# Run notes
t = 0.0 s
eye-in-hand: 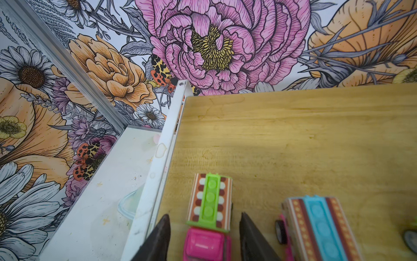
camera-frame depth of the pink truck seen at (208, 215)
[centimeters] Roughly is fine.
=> 8 centimetres
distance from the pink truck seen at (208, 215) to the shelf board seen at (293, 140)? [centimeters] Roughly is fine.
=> 10 centimetres
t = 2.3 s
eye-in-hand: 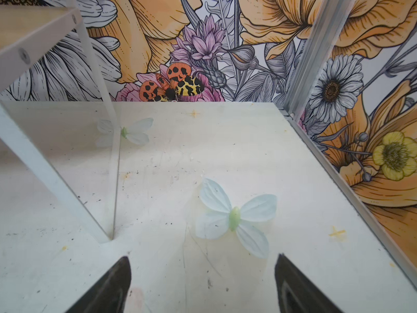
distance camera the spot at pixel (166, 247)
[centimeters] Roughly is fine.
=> 18 centimetres
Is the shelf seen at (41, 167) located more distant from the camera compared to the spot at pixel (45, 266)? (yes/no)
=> no
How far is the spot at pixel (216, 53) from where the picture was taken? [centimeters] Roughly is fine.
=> 39 centimetres
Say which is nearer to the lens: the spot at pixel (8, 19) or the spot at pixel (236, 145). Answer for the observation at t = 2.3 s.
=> the spot at pixel (8, 19)
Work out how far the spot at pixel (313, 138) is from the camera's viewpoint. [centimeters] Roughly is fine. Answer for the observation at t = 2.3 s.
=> 42 centimetres
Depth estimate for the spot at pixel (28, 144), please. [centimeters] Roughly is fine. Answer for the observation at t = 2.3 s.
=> 9 centimetres
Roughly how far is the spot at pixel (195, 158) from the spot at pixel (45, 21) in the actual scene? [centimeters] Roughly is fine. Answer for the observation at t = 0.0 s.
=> 58 centimetres
